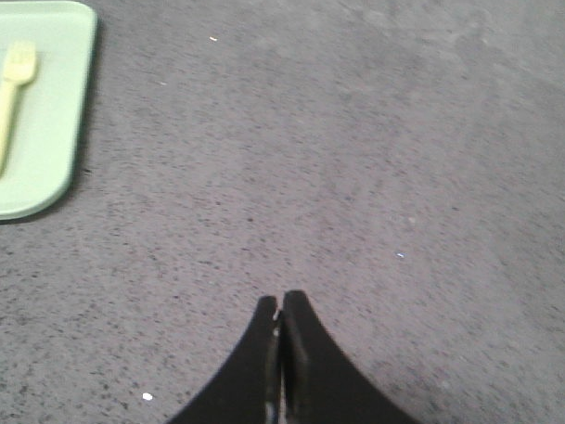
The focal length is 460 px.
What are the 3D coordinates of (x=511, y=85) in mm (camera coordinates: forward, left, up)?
(433, -215, 119)

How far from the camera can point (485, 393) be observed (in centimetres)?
25.3

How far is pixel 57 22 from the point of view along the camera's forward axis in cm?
44.2

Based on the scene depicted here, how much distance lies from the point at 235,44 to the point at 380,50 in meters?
0.144

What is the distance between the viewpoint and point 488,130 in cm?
39.0

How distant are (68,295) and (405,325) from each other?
0.201 metres

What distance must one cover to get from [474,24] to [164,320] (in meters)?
0.448

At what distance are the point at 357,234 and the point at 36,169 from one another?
0.232 meters

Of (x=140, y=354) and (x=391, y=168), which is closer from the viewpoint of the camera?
(x=140, y=354)

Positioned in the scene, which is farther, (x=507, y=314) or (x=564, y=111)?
(x=564, y=111)

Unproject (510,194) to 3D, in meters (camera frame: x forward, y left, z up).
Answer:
(0.346, -0.171, 0.013)

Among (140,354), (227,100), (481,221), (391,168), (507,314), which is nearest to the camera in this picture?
(140,354)

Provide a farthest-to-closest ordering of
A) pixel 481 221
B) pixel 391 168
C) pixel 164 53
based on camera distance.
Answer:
pixel 164 53 > pixel 391 168 > pixel 481 221

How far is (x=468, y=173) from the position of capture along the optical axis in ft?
1.171

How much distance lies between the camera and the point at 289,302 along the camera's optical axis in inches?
4.24

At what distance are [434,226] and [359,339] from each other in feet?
0.341

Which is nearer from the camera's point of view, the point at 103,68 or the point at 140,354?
the point at 140,354

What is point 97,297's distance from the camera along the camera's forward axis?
27.3cm

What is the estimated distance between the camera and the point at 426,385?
9.96 inches

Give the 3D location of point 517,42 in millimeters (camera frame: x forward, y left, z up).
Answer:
(481, -245, 177)

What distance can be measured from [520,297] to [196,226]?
0.213 metres

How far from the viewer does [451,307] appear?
28.4cm

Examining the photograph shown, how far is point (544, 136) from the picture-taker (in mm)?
390
